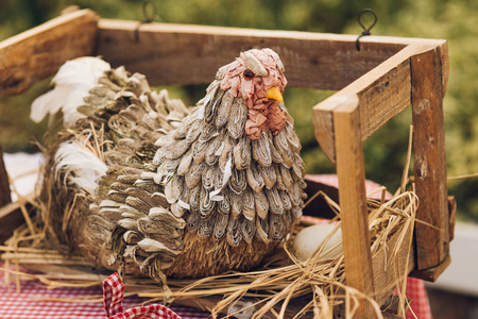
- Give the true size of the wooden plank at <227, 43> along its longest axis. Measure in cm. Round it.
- 37 centimetres
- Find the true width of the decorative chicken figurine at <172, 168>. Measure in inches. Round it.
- 7 inches
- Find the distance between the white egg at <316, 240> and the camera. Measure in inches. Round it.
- 37 inches
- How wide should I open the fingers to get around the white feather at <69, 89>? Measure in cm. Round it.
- 4 centimetres
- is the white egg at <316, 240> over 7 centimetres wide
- Nope
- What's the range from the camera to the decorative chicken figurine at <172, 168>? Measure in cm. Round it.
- 89 centimetres
